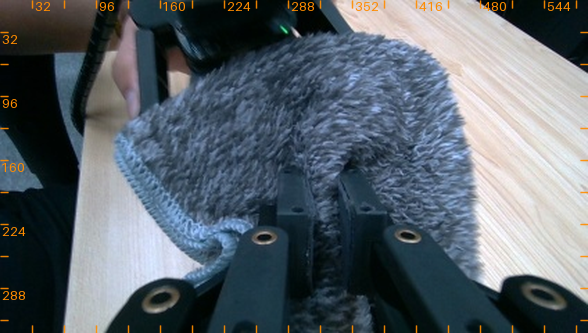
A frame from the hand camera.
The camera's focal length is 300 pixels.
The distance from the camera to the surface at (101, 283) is seven inches.
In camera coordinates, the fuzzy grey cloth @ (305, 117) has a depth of four inches.
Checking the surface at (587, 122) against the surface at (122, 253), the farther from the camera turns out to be the surface at (587, 122).
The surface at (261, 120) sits four inches from the camera.
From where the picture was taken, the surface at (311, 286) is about three inches away.
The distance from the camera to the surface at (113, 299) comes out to seven inches.
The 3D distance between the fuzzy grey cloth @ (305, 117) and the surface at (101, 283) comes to seven inches.
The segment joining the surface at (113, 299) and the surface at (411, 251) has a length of eight inches.
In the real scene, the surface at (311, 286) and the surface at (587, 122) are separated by seventeen inches, point to point.
